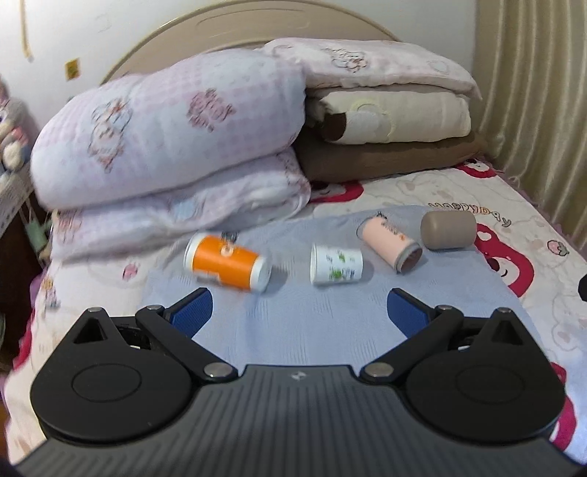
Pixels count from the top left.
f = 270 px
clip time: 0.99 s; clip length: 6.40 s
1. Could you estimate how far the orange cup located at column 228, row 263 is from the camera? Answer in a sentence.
The camera is separated from the orange cup located at column 228, row 263 by 43.6 cm.
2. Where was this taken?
It was taken in a bedroom, over a bed with a pale blue-grey cloth on it.
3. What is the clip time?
0.99 s
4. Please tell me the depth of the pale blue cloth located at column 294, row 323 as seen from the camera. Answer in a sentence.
The estimated depth of the pale blue cloth located at column 294, row 323 from the camera is 41.2 cm.
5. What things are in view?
There are four cups, pillows, folded bedding, a bed, a curtain and a black gripper.
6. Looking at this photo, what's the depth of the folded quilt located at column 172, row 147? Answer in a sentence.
The range from the camera to the folded quilt located at column 172, row 147 is 45.7 cm.
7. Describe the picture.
A black gripper with blue pads faces several objects lying on a made-up bed with bedding piled at its head.
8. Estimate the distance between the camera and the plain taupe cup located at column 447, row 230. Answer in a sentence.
Measured from the camera, the plain taupe cup located at column 447, row 230 is 47.3 cm away.
